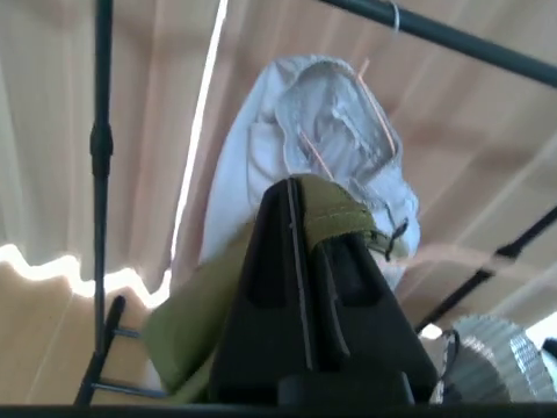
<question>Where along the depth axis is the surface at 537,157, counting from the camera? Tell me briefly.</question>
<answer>Its depth is about 77.3 cm.</answer>
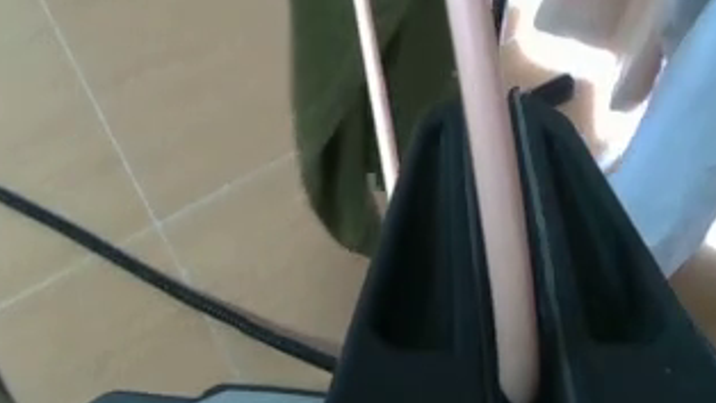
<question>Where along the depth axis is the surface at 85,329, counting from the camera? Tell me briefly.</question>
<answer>Its depth is about 116.6 cm.</answer>
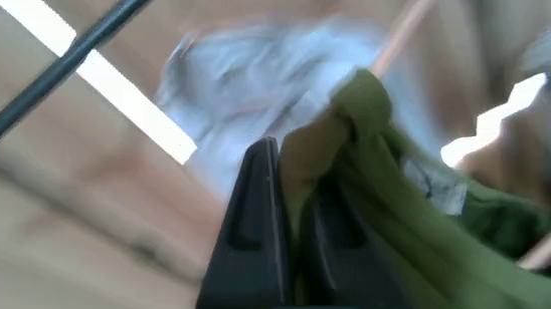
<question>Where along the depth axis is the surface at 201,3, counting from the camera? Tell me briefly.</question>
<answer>Its depth is about 55.9 cm.</answer>
